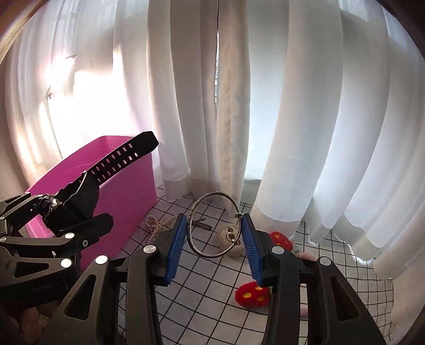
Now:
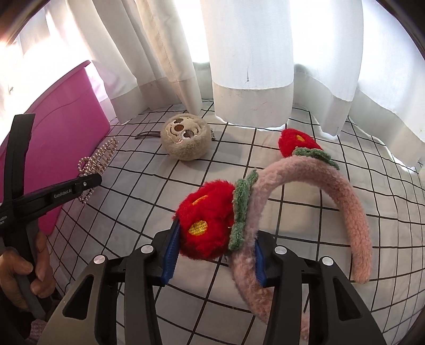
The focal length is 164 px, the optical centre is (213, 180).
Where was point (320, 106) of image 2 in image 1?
[312, 224]
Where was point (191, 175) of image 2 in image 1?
[234, 264]
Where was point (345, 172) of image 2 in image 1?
hidden
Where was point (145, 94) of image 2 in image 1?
[194, 185]
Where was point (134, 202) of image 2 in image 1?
[196, 275]
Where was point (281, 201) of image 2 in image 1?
hidden
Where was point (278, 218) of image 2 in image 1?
hidden
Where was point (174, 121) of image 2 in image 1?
[227, 229]
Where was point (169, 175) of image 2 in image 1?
[219, 262]
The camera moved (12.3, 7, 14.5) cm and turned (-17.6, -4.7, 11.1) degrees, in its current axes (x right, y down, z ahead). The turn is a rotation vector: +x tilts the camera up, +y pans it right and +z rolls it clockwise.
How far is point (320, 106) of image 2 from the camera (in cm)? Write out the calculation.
Match in image 1: (312, 224)
Lens distortion: too large to triangulate
Depth ≈ 20.1 cm
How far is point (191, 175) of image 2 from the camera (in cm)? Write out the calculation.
Match in image 1: (234, 264)
Lens distortion: too large to triangulate
Depth ≈ 20.5 cm
